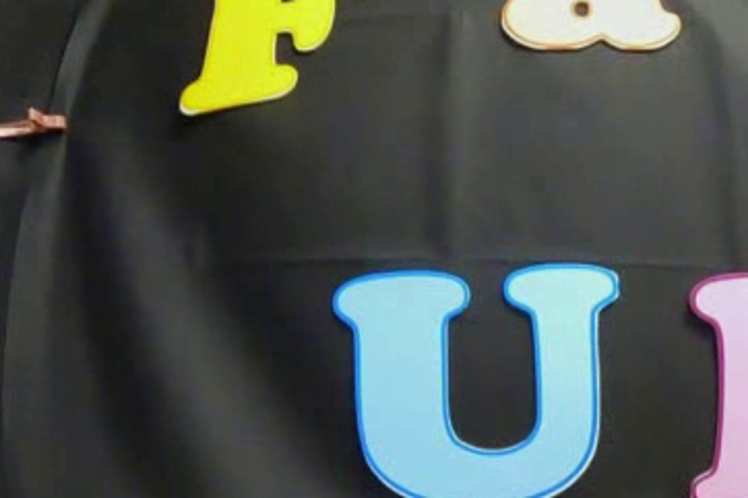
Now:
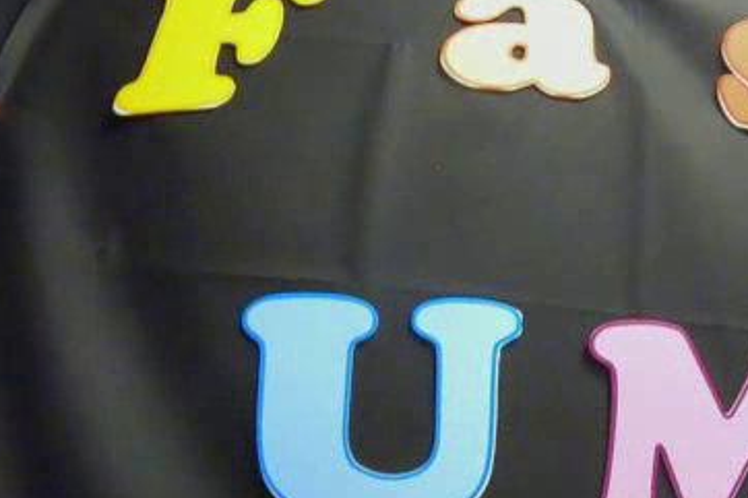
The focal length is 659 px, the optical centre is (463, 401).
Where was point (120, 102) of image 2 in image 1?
[186, 102]
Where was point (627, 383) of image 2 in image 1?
[733, 340]
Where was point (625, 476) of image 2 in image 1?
[737, 438]
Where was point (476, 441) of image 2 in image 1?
[580, 410]
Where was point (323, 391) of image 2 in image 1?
[420, 370]
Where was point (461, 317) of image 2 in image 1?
[555, 283]
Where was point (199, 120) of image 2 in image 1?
[266, 111]
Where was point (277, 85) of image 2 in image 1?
[340, 68]
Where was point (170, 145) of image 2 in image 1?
[241, 139]
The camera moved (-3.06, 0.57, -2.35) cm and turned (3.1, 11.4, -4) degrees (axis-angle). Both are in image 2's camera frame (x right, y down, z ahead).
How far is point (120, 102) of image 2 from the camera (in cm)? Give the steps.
Same point in image 1: (186, 102)
Lens distortion: too large to triangulate
Depth ~ 75.8 cm
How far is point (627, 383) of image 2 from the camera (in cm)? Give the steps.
Same point in image 1: (733, 340)
Lens distortion: too large to triangulate
Depth ~ 76.6 cm
